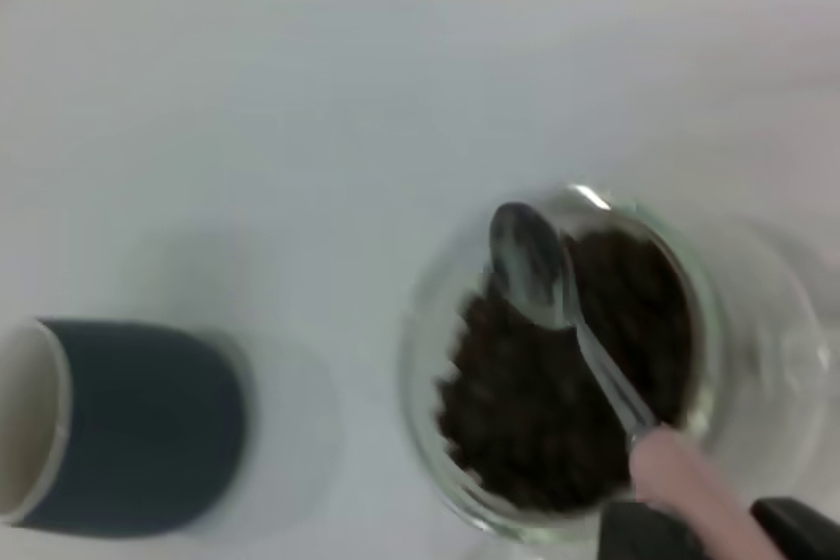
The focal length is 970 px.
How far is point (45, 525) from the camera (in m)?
0.364
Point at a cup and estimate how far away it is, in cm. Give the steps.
Location: (104, 426)
Edge pixels: (99, 536), (111, 323)
Apparent size = sqrt((111 - 99)**2 + (536 - 323)**2) = 213 px
True size ~ 8.4 cm
Distance from the camera = focal length * true size / apparent size = 970 * 8.4 / 213 = 38.3 cm
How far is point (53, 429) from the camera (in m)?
0.378
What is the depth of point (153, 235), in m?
0.481
